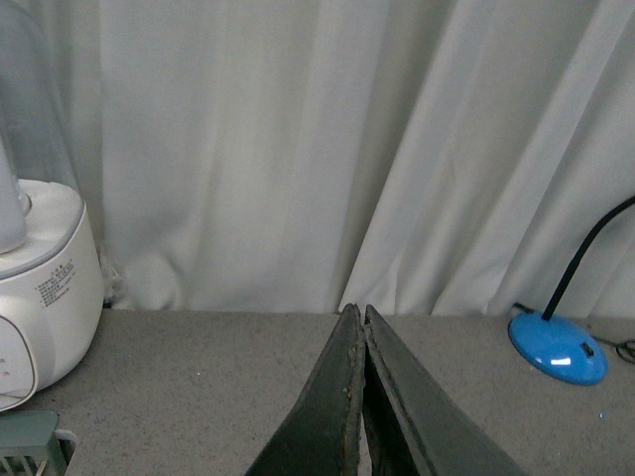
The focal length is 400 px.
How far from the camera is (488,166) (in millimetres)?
524

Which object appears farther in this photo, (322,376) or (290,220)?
(290,220)

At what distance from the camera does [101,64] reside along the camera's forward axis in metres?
0.40

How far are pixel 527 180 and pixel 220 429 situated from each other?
47.7 centimetres

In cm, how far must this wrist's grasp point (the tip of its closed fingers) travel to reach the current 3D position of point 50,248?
36.5

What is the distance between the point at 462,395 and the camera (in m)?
0.51

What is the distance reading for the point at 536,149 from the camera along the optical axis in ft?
1.60

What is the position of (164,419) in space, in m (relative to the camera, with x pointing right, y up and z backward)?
(-0.163, -0.189, -0.419)

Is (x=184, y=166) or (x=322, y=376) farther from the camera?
(x=184, y=166)

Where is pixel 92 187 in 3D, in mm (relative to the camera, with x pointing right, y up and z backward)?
(-275, 68, -481)

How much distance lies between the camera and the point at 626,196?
0.56 meters

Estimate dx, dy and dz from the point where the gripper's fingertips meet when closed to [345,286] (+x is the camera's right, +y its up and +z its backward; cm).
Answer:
(3.2, -4.6, -49.1)

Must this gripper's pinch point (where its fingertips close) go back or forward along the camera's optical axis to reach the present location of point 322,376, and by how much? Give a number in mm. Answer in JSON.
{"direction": "back", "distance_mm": 30}

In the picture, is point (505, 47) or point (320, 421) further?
point (505, 47)

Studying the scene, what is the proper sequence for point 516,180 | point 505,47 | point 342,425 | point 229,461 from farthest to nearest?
point 516,180 > point 505,47 > point 229,461 > point 342,425

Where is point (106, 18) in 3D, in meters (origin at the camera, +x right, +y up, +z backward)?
(-0.205, 0.219, -0.381)

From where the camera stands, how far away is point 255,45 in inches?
16.09

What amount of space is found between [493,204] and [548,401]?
27.3 cm

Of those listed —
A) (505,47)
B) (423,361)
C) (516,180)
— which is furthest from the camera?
(423,361)

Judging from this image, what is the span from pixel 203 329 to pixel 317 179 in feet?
0.84

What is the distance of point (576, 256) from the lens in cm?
56.9

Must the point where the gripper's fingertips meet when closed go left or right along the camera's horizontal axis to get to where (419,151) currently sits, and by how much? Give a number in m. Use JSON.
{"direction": "right", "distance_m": 0.113}

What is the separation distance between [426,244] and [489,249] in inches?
3.53

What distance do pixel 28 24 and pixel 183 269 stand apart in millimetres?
332

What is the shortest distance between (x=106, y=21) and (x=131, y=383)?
1.258ft

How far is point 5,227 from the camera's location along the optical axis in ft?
1.07

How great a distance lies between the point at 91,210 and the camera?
0.50 meters
